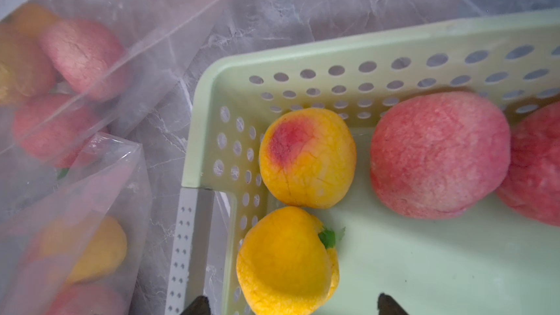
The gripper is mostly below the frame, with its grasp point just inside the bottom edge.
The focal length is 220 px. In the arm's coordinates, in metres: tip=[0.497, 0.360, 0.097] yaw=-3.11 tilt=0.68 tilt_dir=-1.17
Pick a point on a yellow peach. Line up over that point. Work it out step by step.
Yellow peach: at (287, 267)
Going straight down, the gripper lands at: (306, 293)
Gap right in the image: about -0.009 m
Gap up in the image: about 0.012 m
Image right, in the arm's axes = (cos(yaw), sin(yaw)) = (cos(-3.11), sin(-3.11)) = (-1.000, -0.032)
Image up, in the arm's axes = (-sin(yaw), cos(yaw)) = (0.032, -1.000)
Move = gap right * image right + gap up * image up = -0.009 * (-1.000, -0.032) + 0.012 * (0.032, -1.000) = (0.009, -0.012) m
Goal = tip + move = (0.497, 0.360) + (0.009, -0.012) = (0.506, 0.348) m
Distance to move = sqrt(0.009^2 + (-0.012)^2) = 0.015 m
Lined up before moving (within 0.02 m)? 0.015 < 0.02, so yes
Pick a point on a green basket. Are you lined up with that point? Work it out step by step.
Green basket: at (360, 42)
Going straight down, the gripper lands at: (306, 293)
Gap right in the image: about 0.032 m
Gap up in the image: about 0.107 m
Image right, in the arm's axes = (cos(yaw), sin(yaw)) = (cos(-3.11), sin(-3.11)) = (-1.000, -0.032)
Image up, in the arm's axes = (-sin(yaw), cos(yaw)) = (0.032, -1.000)
Move = gap right * image right + gap up * image up = 0.032 * (-1.000, -0.032) + 0.107 * (0.032, -1.000) = (-0.029, -0.108) m
Goal = tip + move = (0.497, 0.360) + (-0.029, -0.108) = (0.468, 0.252) m
Distance to move = sqrt((-0.029)^2 + (-0.108)^2) = 0.112 m
Lined up (within 0.02 m)? 0.112 >= 0.02, so no
